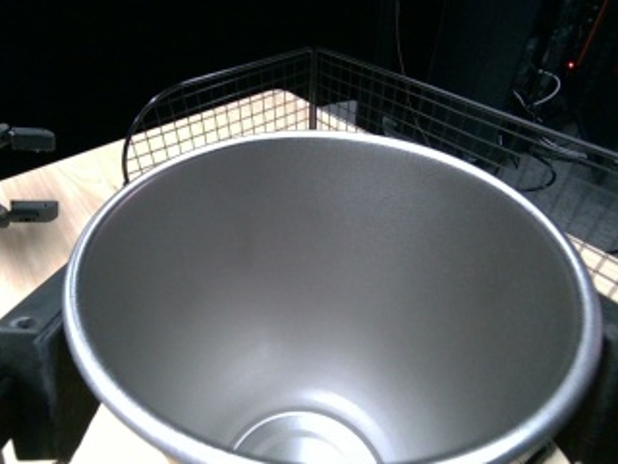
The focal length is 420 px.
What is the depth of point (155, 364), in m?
0.091
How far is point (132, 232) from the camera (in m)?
0.088
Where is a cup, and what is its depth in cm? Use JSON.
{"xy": [335, 300], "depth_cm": 12.4}
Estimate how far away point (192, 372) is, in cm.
10.4
